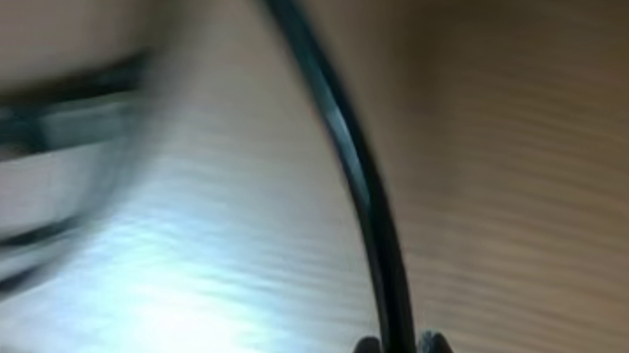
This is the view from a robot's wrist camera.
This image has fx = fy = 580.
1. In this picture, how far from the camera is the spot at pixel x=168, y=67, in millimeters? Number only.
166
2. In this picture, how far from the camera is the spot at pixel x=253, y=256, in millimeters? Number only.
174
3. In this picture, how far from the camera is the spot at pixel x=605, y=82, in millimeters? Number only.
162
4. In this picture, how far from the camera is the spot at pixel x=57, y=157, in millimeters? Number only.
171
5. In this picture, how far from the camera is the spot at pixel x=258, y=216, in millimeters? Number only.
172
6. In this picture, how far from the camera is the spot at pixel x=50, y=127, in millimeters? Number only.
170
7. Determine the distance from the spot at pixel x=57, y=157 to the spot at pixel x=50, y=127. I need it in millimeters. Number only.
8
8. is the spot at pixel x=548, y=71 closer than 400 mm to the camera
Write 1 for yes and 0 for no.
1
